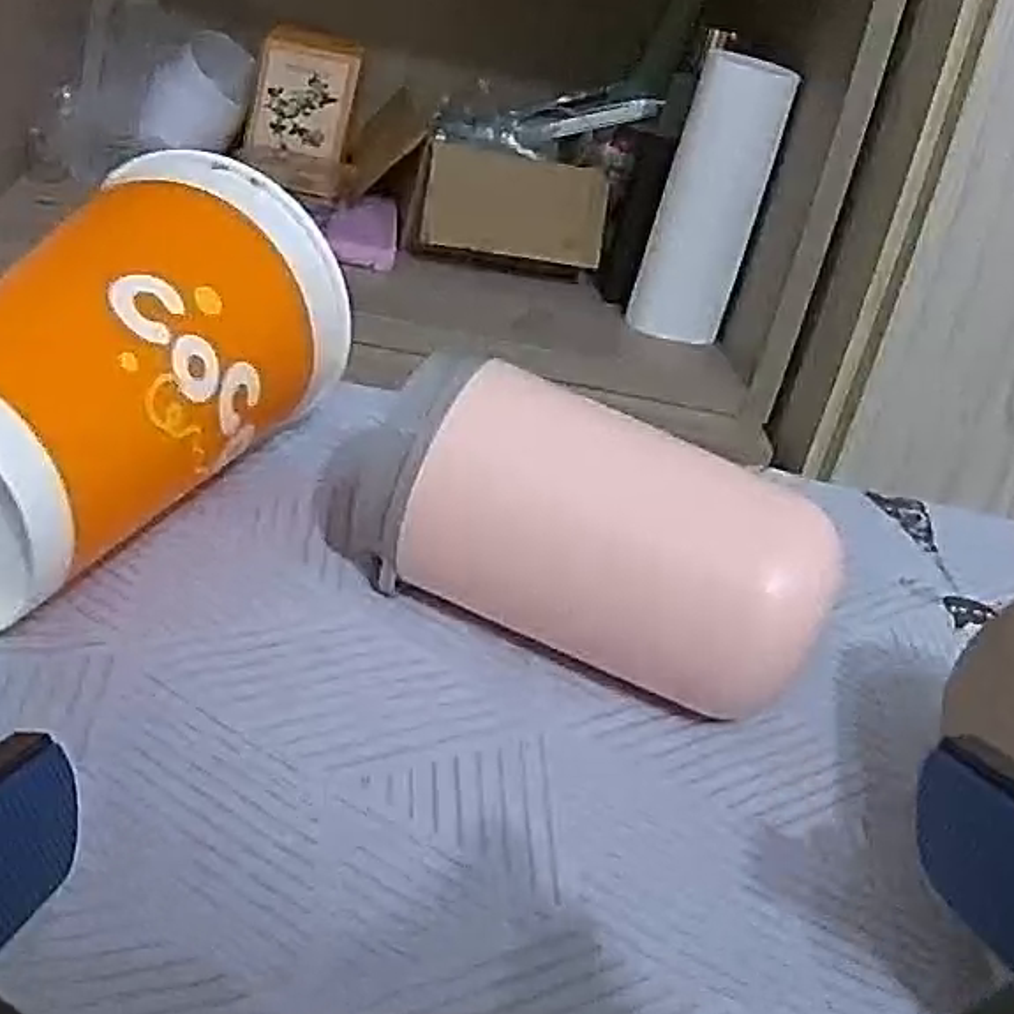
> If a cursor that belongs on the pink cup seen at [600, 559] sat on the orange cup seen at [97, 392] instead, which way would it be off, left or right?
left
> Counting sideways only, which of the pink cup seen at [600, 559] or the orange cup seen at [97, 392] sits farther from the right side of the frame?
the orange cup
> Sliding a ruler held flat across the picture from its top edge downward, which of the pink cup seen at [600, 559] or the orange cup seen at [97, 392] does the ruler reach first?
the orange cup
